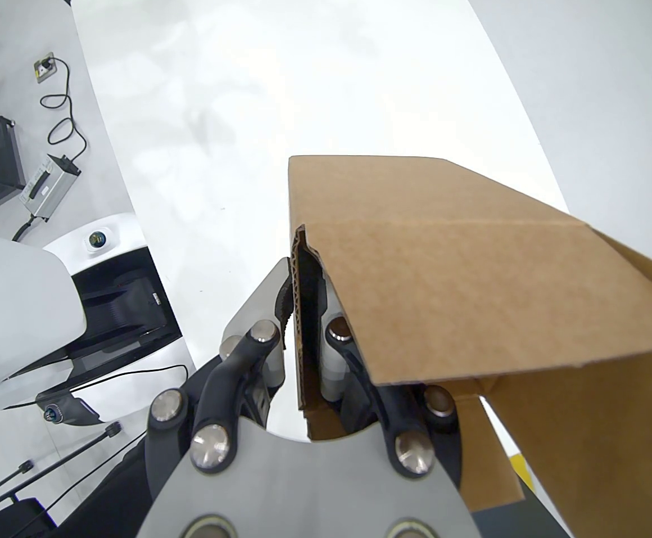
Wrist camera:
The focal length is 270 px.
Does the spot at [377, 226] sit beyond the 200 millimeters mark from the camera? No
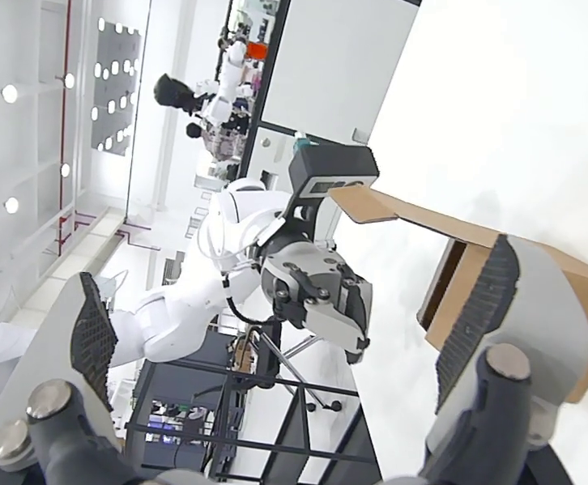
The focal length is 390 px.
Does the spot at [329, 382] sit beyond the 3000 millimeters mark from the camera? No
